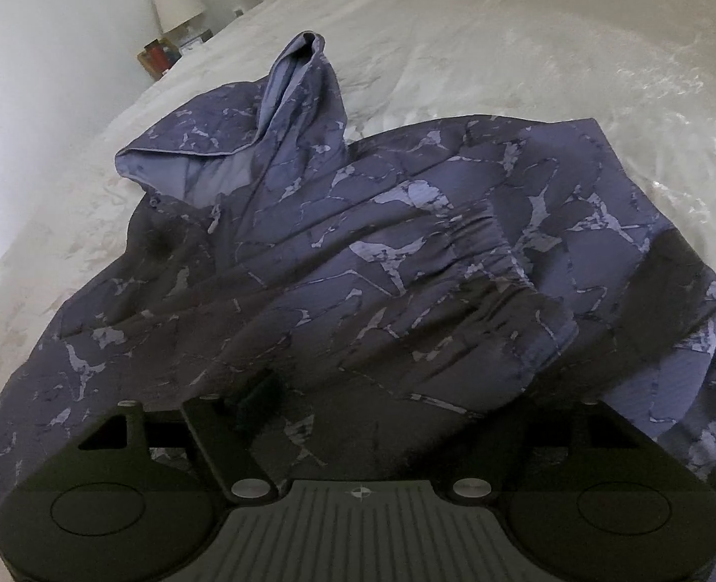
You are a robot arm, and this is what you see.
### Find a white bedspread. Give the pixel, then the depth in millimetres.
[565, 57], 270 mm

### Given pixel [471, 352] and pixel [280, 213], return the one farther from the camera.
pixel [280, 213]

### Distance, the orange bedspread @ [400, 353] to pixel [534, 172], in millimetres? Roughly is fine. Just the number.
Not in the image.

